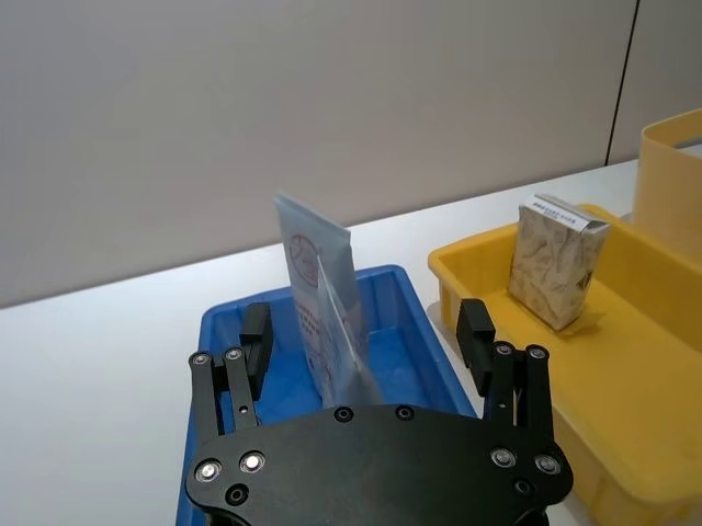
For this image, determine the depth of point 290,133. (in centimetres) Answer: 48.4 centimetres
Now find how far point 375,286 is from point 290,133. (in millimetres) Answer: 209 millimetres
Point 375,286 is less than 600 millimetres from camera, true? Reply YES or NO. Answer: YES
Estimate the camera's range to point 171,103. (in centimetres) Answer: 43.2 centimetres
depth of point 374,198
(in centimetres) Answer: 56.6 centimetres
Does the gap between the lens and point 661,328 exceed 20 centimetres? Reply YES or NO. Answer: YES
